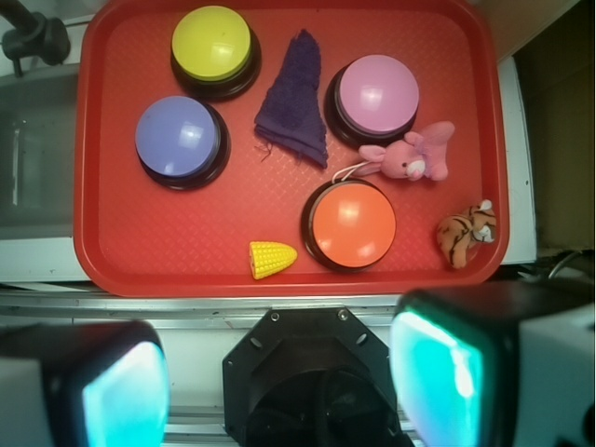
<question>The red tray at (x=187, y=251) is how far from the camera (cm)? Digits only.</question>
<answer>29.0</answer>
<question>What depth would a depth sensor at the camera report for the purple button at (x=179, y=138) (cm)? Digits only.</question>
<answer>26.0</answer>
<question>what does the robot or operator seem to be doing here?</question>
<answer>The gripper is open over the tray, seemingly about to press a button or pick up an item, though which one isn't clear.</answer>
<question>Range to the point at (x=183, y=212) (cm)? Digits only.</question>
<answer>29.1</answer>
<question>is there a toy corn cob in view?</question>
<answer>Yes, a small yellow one.</answer>
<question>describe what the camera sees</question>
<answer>A red tray holds four colored round buttons, a dark purple cloth, a yellow toy corn piece, a pink plush toy and a small tiger plush, with the gripper's two glowing fingers at the bottom of the frame.</answer>
